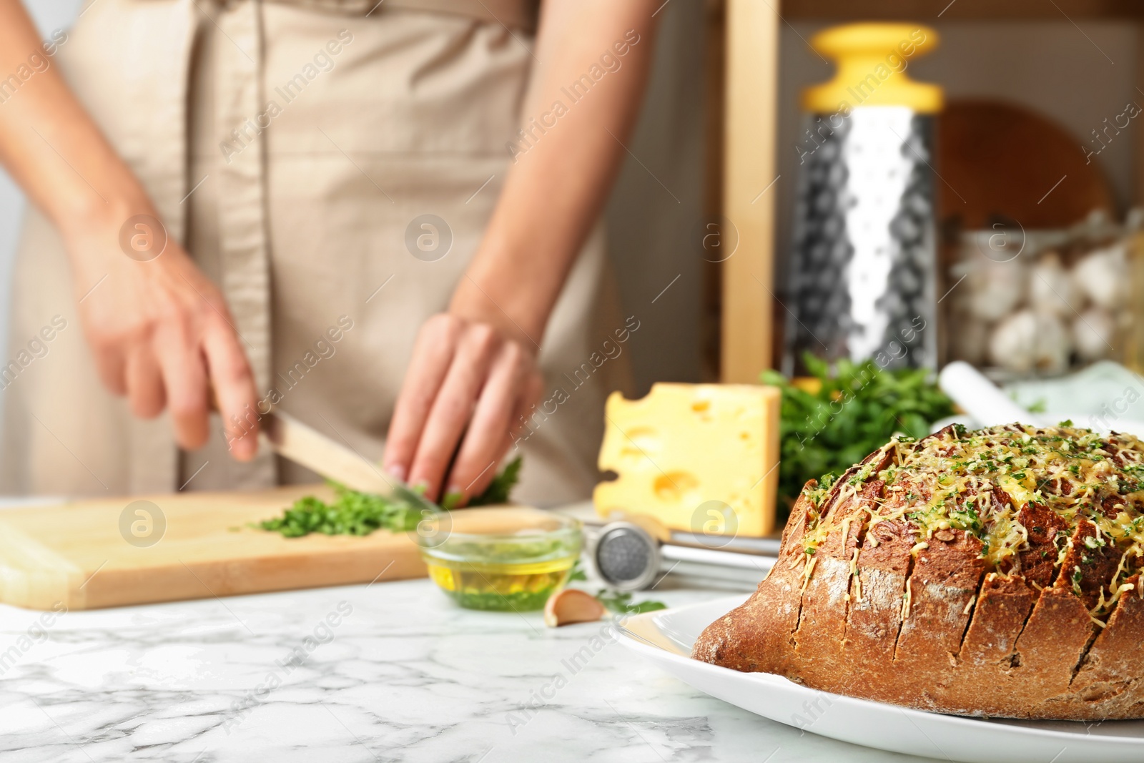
Out of the glass bowl at (500, 555) and the metal kitchen utensil at (865, 206), which has the greater longest dimension?
A) the glass bowl
B) the metal kitchen utensil
B

width of the block of swiss cheese at (693, 457)?
A) 10 centimeters
B) 1 centimeter
C) 3 centimeters
D) 5 centimeters
A

What's the actual width across the metal kitchen utensil at (865, 206)?
A) 10 centimeters
B) 5 centimeters
A

Could you check which is nearer to the camera, the block of swiss cheese at (693, 457) or the metal kitchen utensil at (865, 206)?
A) the block of swiss cheese
B) the metal kitchen utensil
A

